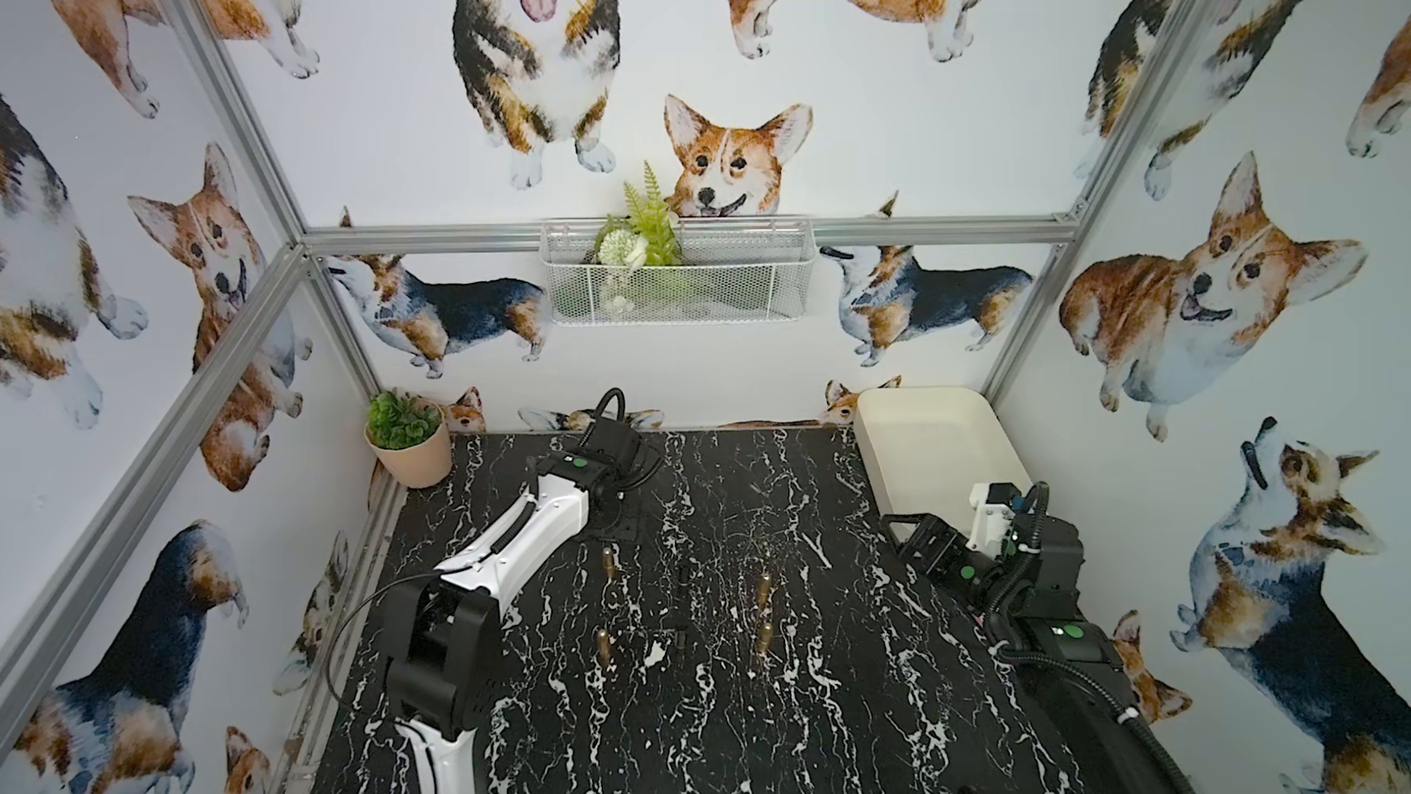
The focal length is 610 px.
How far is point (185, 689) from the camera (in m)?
0.701
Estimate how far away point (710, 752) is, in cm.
84.2
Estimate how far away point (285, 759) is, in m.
0.889
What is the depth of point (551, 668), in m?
0.925
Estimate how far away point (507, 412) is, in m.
1.248
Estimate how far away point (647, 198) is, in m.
0.804
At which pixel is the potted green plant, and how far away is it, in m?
(408, 431), 1.050 m
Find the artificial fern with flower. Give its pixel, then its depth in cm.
(646, 236), 83.1 cm
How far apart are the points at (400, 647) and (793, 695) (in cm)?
58.6
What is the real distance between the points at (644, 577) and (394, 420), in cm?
50.4
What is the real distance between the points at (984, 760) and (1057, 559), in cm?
40.1
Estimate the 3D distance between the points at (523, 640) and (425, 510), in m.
0.338
